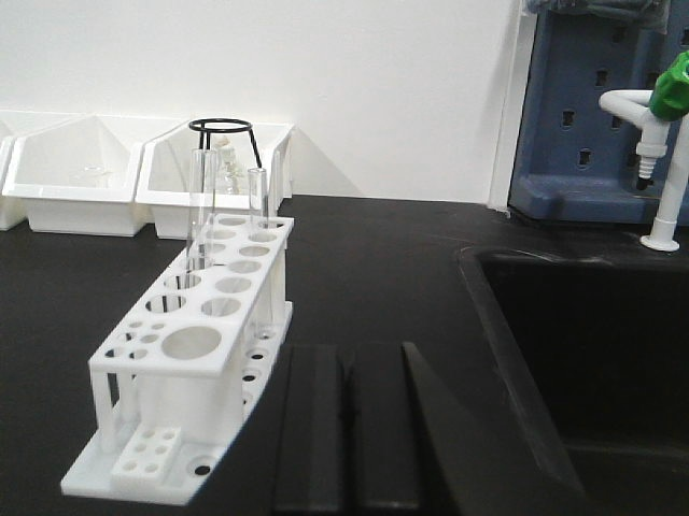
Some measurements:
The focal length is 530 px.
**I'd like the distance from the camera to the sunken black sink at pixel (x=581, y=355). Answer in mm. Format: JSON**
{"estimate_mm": 685}

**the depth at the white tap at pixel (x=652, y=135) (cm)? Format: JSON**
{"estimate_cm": 49.5}

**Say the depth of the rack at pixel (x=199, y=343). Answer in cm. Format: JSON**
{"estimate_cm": 29.3}

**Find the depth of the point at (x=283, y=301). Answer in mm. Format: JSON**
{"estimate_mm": 470}

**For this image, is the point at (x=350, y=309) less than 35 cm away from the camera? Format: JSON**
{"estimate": false}

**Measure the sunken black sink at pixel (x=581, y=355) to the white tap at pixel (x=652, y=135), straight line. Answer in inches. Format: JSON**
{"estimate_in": 12.2}

